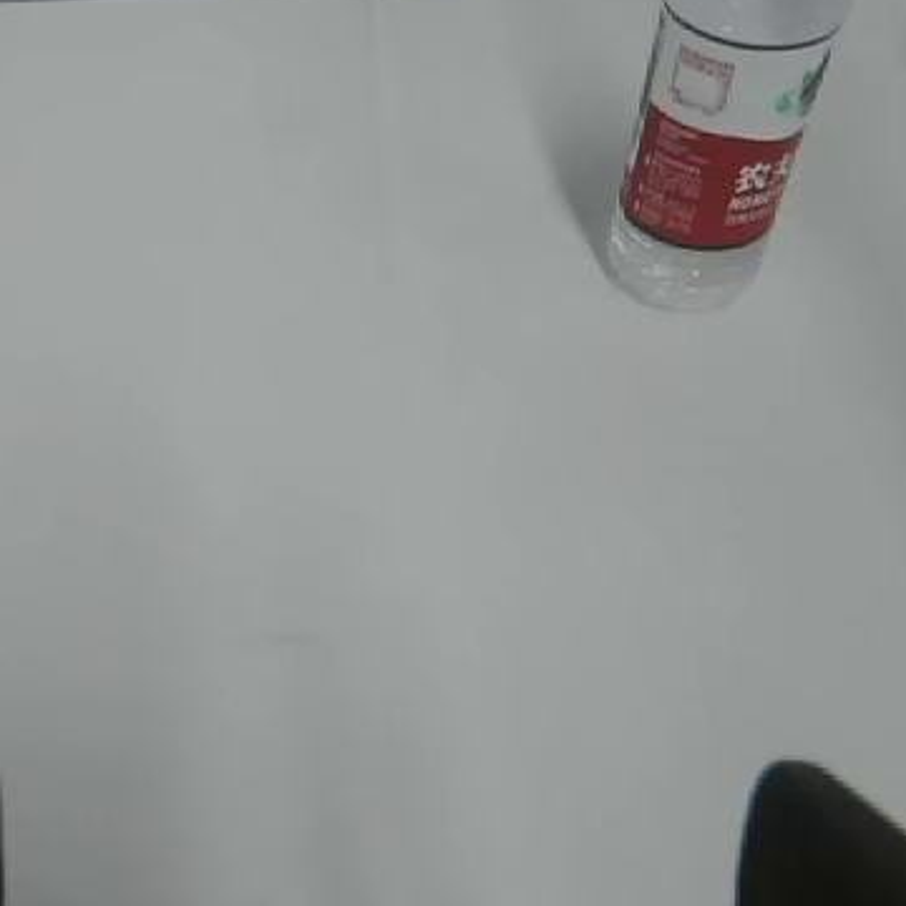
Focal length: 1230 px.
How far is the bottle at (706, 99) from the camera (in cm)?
40.7
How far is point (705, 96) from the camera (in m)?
0.41
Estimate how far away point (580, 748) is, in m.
0.36
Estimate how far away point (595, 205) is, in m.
0.52
